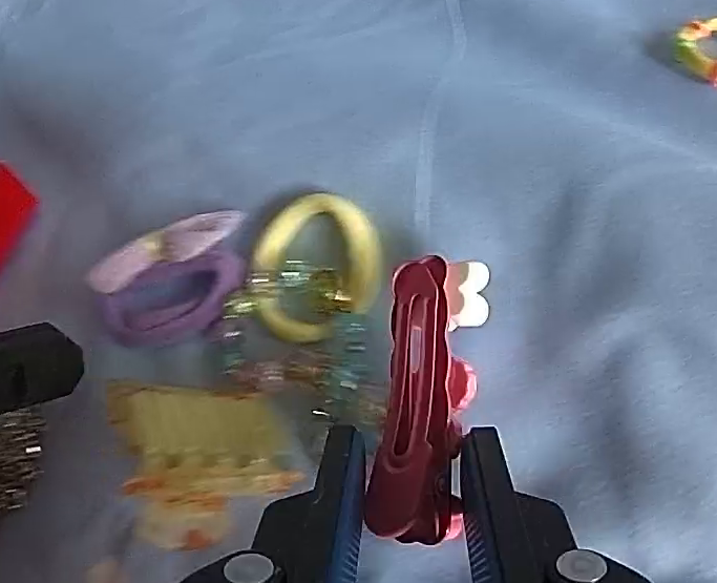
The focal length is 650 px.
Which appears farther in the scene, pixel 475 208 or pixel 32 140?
pixel 32 140

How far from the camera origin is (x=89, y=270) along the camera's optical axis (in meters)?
0.21

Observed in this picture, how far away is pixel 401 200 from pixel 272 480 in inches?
2.92

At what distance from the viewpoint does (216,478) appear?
0.447 ft

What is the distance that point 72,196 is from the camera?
242mm

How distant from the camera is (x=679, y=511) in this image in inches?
4.19

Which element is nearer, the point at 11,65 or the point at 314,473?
the point at 314,473

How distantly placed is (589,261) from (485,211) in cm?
2.8

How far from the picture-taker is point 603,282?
128 millimetres

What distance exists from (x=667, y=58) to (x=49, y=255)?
0.738 ft

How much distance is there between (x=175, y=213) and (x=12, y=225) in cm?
9.5

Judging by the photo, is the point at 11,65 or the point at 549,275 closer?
the point at 549,275

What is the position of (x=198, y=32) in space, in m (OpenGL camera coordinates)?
(-0.069, 0.108, -0.251)

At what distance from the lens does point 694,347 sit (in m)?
0.11

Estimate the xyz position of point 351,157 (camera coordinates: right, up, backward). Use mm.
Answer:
(-2, 36, -172)

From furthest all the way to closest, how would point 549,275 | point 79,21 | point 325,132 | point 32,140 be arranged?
1. point 79,21
2. point 32,140
3. point 325,132
4. point 549,275

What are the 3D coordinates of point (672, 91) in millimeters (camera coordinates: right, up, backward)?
(81, 52, -148)

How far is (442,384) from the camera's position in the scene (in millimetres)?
124

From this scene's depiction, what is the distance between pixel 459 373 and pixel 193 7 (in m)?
0.22

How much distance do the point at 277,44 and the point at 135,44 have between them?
0.294 ft

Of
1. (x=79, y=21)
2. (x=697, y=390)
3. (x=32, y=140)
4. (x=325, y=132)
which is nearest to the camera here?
(x=697, y=390)

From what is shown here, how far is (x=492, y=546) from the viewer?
0.09 meters

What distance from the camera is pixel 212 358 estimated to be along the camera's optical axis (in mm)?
172
